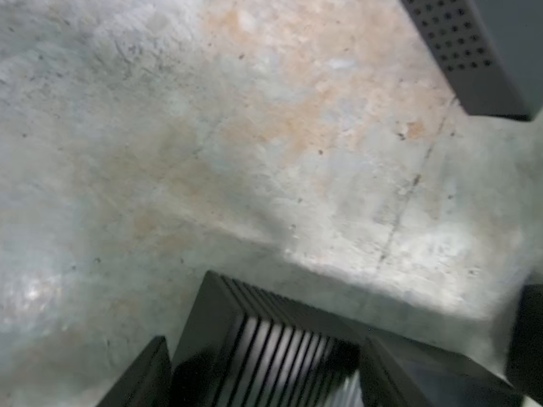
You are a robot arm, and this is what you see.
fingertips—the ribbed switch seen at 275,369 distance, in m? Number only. 0.008
